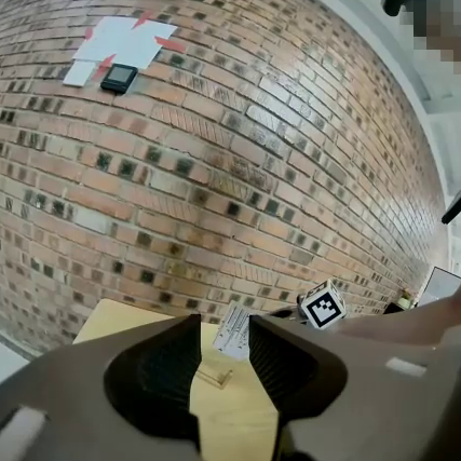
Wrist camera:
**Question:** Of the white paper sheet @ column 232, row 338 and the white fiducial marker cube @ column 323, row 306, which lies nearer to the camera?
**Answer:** white fiducial marker cube

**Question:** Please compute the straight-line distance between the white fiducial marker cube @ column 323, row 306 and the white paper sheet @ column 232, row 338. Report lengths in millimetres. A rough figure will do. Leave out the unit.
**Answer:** 220

